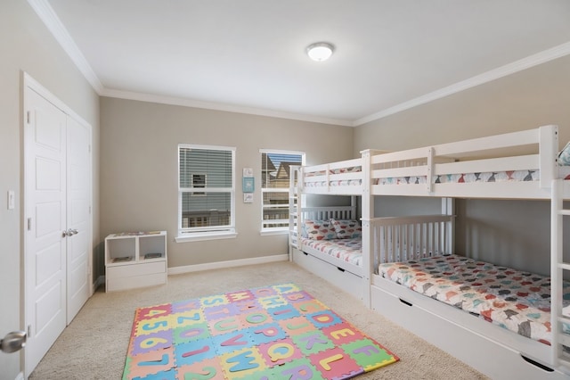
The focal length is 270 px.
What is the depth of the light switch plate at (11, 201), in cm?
167.6
